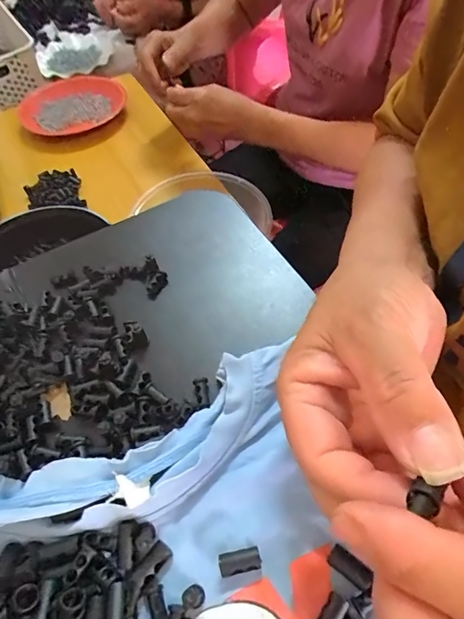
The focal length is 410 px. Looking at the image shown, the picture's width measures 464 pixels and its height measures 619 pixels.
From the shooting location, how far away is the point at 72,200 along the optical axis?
0.634 meters

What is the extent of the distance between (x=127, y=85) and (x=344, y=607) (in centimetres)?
91.3

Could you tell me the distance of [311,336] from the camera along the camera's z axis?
17.2 cm

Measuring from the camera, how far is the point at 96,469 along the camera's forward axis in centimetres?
19.5

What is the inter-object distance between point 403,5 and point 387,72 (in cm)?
7.7

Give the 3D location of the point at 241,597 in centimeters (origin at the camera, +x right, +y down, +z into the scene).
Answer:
(0.4, 12.4, 17.4)

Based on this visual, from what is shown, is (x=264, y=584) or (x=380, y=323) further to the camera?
(x=264, y=584)

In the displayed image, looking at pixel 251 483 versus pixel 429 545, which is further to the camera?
pixel 251 483

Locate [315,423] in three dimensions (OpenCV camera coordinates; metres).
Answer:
(0.031, 0.043, 0.153)

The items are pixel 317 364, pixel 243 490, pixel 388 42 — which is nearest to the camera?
pixel 317 364

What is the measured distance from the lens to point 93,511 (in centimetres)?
18.6

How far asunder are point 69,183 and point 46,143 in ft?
0.472

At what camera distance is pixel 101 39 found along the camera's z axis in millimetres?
1077

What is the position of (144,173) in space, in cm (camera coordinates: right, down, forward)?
(-15.9, -24.9, 74.0)

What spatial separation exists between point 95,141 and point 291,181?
14.58 inches

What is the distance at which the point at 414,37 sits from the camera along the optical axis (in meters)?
0.513

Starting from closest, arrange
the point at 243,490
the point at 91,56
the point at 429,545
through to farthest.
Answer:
the point at 429,545, the point at 243,490, the point at 91,56

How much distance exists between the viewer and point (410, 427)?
12.7 centimetres

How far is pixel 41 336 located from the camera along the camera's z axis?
24.8 centimetres

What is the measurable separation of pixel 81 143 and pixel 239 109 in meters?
0.318

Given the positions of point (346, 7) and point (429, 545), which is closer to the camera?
point (429, 545)

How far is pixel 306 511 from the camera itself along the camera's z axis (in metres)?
0.189

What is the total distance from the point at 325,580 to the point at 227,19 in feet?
3.192
